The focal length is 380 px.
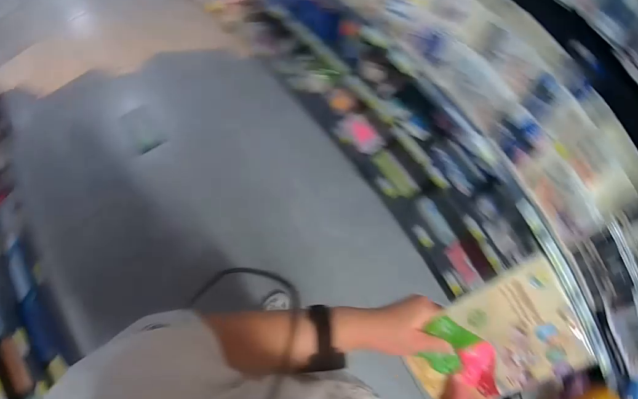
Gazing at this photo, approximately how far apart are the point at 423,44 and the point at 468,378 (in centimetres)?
97.4

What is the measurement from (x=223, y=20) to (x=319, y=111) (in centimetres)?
71.3

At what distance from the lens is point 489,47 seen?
96.8cm

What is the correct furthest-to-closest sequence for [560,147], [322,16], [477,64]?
[322,16], [477,64], [560,147]

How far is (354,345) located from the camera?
1.377 feet

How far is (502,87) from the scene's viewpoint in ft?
3.197

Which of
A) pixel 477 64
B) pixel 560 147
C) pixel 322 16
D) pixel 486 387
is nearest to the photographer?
pixel 486 387

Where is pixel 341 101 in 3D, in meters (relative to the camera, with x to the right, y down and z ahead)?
(0.105, -0.414, 1.582)

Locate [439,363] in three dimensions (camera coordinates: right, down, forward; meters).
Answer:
(0.158, 0.193, 0.424)

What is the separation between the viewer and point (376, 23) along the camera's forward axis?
1181mm

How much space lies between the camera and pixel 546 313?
33.1 cm

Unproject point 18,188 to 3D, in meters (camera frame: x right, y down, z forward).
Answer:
(-1.403, -0.106, 1.390)

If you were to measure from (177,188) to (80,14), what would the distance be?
64.20 inches

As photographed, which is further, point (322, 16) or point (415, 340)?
point (322, 16)

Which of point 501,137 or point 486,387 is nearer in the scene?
point 486,387

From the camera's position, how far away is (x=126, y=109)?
1.635 m

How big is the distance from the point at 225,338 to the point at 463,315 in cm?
27.5

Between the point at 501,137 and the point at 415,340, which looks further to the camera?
the point at 501,137

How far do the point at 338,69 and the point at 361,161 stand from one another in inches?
16.32

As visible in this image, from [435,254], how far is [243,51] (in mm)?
1286

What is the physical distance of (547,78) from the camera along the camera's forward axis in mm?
893

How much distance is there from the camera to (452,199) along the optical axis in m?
1.329

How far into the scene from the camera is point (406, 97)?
53.44 inches
